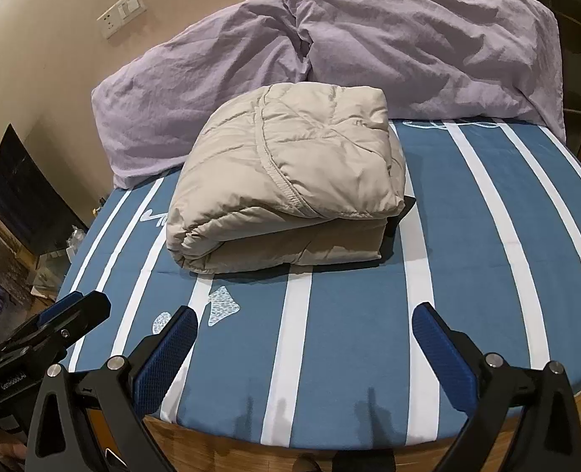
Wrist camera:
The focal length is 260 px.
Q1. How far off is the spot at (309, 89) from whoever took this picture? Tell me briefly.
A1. It's about 319 mm away.

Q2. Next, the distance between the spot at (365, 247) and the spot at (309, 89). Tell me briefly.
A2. Approximately 229 mm.

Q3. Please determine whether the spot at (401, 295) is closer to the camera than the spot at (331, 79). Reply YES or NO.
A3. YES

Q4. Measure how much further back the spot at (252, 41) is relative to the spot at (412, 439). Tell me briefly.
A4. That's about 256 mm.

